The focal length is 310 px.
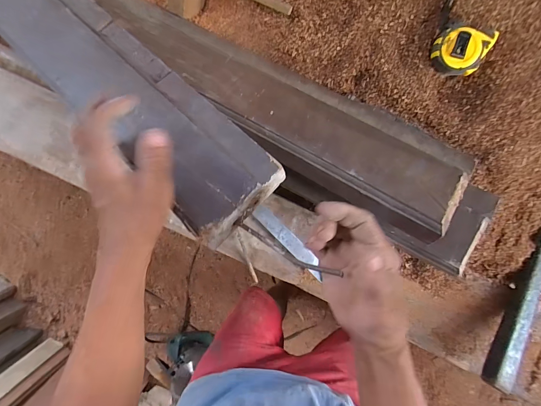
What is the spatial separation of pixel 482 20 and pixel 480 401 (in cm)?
137.2

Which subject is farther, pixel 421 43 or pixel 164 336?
pixel 164 336

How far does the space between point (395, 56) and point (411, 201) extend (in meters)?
0.231

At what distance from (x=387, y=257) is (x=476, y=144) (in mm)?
326

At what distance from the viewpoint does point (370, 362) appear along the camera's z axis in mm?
314

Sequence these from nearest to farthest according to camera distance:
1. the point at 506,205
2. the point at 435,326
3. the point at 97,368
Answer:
the point at 97,368 → the point at 506,205 → the point at 435,326

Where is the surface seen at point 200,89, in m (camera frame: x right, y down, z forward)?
(-0.099, -0.162, 0.448)

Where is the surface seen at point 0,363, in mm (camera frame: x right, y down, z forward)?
(-1043, 621, 1240)

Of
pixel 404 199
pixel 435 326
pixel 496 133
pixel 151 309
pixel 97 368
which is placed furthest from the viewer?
pixel 151 309

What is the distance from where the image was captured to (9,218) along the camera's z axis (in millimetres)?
1396

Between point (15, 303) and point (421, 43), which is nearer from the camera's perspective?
point (421, 43)

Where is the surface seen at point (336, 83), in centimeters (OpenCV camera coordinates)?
(10.6, -18.9, 49.2)

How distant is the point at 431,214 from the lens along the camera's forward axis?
1.219ft

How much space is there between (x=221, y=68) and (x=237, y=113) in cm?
9.1

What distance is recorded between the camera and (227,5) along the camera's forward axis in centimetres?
52.8

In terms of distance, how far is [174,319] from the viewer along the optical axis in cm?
127.0

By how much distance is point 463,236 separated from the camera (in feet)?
1.432

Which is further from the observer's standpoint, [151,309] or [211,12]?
[151,309]

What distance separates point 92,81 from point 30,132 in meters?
0.247

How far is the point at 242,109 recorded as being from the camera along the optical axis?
438 mm

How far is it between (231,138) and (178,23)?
0.279m

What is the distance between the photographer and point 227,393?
544 millimetres

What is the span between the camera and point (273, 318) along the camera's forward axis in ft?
2.522
